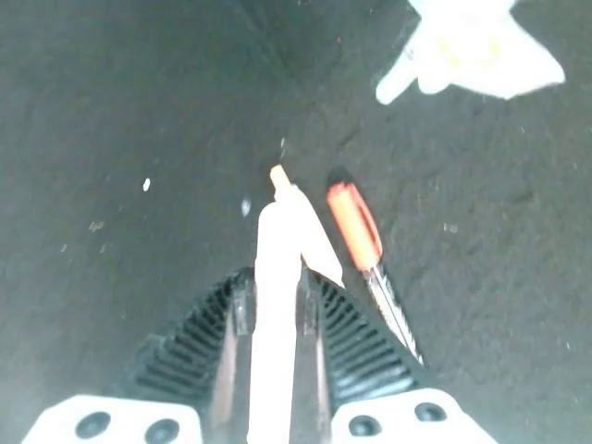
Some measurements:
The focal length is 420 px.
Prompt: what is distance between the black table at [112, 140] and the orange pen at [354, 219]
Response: 121 mm

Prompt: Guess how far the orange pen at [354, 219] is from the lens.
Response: 207 mm

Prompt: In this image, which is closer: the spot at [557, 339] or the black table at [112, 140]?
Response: the black table at [112, 140]

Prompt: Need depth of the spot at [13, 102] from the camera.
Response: 189 mm

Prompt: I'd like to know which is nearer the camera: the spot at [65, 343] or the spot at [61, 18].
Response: the spot at [61, 18]

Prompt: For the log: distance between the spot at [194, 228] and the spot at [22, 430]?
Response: 145 mm

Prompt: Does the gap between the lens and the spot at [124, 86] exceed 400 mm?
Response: no

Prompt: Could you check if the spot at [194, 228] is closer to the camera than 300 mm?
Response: yes

